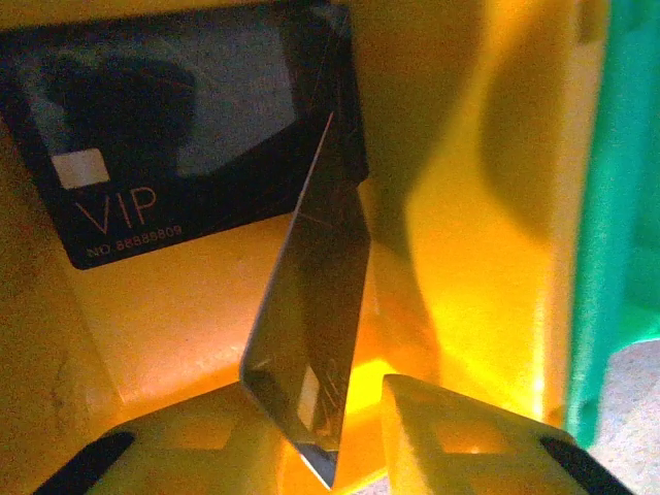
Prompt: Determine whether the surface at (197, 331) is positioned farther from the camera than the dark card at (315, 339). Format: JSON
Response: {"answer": true}

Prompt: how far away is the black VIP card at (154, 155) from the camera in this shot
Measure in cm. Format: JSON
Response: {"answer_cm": 10.8}

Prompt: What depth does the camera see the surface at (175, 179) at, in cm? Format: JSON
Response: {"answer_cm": 11.2}

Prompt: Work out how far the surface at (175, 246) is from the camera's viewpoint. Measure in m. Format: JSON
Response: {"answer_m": 0.122}

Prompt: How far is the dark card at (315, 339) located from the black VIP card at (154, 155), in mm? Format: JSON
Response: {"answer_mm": 66}

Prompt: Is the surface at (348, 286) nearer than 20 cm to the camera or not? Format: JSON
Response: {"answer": true}

